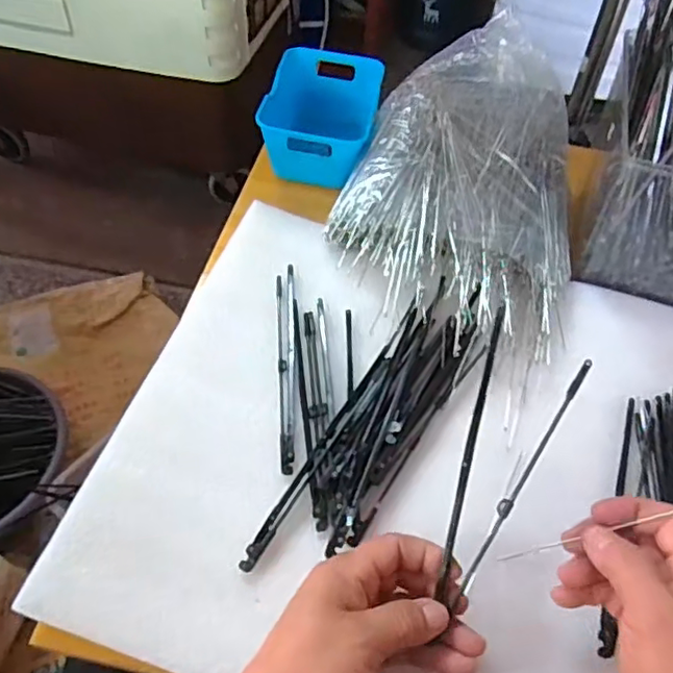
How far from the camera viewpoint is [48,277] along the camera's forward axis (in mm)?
1184

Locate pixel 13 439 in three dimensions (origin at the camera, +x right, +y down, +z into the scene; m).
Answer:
(-0.453, 0.144, 0.860)

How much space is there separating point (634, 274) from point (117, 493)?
440 millimetres

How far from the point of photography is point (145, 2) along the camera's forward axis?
37.44 inches

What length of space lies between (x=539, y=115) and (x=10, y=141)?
1180mm

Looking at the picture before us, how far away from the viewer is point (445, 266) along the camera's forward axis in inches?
19.50

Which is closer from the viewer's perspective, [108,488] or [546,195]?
[108,488]

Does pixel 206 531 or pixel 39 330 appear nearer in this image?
pixel 206 531

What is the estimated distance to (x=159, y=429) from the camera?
416 mm

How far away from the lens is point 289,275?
1.704ft

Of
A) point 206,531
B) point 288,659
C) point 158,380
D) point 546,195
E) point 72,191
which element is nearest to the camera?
point 288,659

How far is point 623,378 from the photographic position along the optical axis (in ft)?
1.576

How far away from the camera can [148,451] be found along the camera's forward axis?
406mm

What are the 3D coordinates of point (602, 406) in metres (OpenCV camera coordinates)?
(0.201, 0.053, 0.464)

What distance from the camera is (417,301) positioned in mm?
484

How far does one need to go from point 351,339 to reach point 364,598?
212mm

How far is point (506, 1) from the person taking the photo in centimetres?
141.2

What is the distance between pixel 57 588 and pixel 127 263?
0.937 metres

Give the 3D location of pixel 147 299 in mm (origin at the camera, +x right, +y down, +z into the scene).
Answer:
(-341, -67, 1108)

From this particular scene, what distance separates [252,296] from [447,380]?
16.9cm

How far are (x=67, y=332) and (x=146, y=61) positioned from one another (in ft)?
1.580

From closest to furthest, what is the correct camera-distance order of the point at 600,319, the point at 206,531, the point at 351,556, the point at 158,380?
the point at 351,556 → the point at 206,531 → the point at 158,380 → the point at 600,319

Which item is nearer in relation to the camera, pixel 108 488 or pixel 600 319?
pixel 108 488
